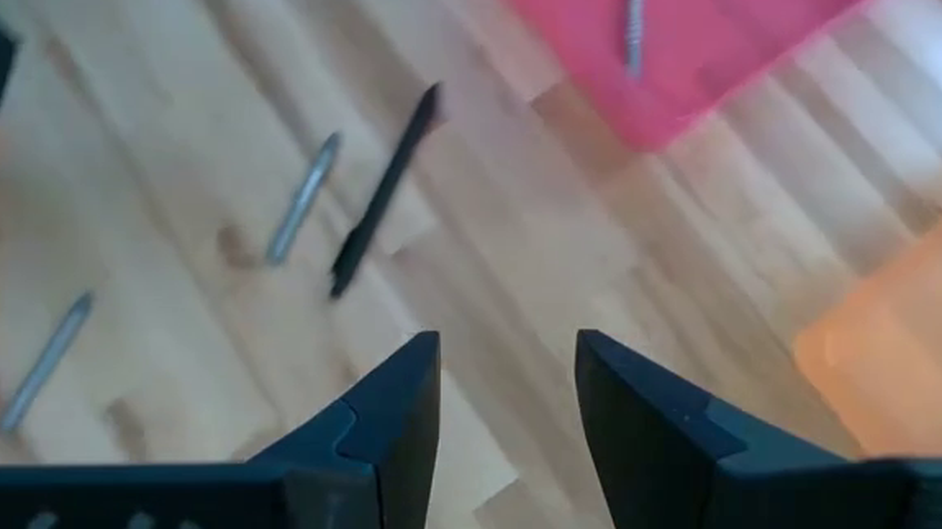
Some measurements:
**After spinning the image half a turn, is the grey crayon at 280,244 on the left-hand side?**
no

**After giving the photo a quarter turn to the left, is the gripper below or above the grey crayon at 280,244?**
above

